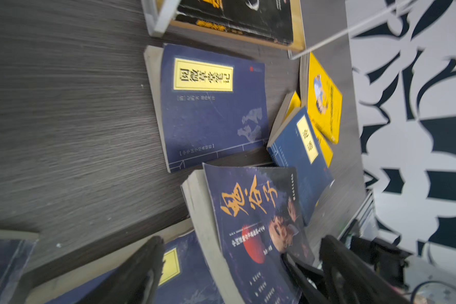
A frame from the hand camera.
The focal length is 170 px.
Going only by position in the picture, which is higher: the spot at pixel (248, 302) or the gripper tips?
The gripper tips.
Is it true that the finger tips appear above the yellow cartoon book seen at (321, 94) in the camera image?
No.
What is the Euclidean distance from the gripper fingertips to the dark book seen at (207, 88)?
18.1 cm.
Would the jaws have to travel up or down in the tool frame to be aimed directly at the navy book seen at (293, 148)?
Down.
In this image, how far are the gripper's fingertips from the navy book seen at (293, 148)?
25.2 cm.
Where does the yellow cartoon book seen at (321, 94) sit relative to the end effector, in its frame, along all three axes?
Right: 20.4 cm, then up: 0.5 cm, then forward: 37.3 cm.
